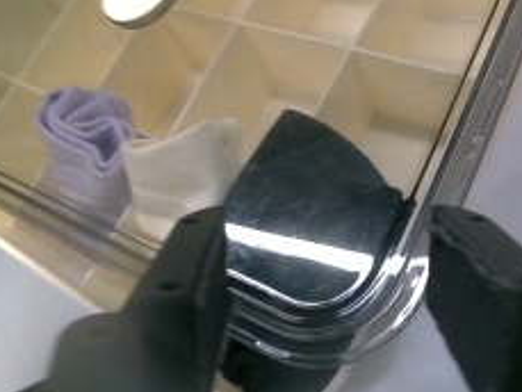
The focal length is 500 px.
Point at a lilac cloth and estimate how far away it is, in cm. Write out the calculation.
Location: (83, 117)
Opposite edges: (78, 205), (89, 91)
Span in pixels = sqrt((89 - 78)^2 + (205 - 91)^2) = 115 px
True span: about 4.7 cm
Depth = focal length * true span / span in pixels = 500 * 4.7 / 115 = 20.4 cm
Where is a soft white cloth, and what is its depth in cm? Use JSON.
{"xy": [185, 165], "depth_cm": 16.9}
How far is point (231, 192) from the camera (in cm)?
15.6
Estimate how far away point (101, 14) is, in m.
0.286
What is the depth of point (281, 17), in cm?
23.9
